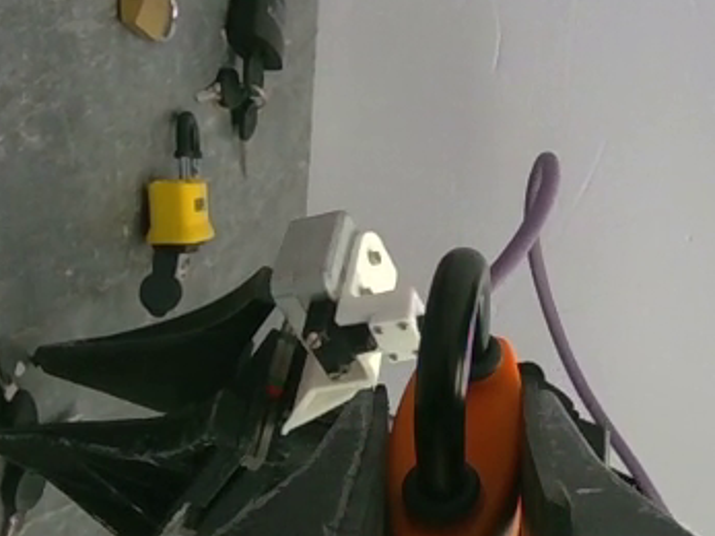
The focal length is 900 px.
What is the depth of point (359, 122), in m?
0.869
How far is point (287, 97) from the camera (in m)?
0.748
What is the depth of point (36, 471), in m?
0.376
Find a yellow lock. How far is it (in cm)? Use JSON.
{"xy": [180, 219], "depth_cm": 49.4}
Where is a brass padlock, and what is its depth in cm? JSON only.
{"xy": [143, 3], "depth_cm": 45.0}
